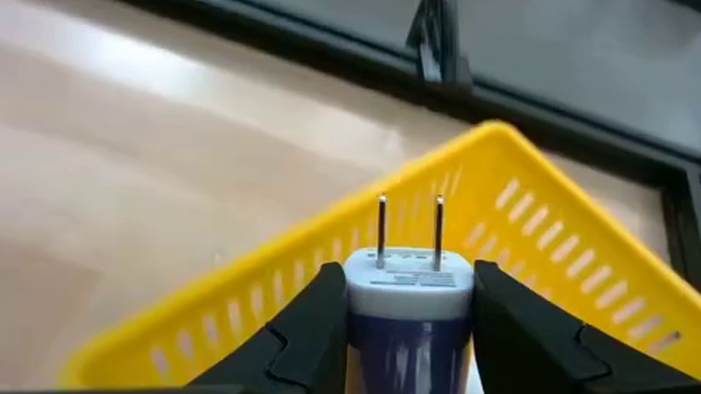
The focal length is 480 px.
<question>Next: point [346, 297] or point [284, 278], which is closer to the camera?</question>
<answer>Point [346, 297] is closest.</answer>
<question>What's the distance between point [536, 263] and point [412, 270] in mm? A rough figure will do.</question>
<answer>About 99 millimetres, straight-line.</answer>
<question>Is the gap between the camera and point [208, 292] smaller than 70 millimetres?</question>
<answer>No</answer>
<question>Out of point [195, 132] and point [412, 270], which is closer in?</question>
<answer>Point [412, 270], by the look of it.</answer>
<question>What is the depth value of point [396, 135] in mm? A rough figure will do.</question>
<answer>It's roughly 242 millimetres from the lens.</answer>
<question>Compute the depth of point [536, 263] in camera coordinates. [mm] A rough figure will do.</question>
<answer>Approximately 179 millimetres.</answer>
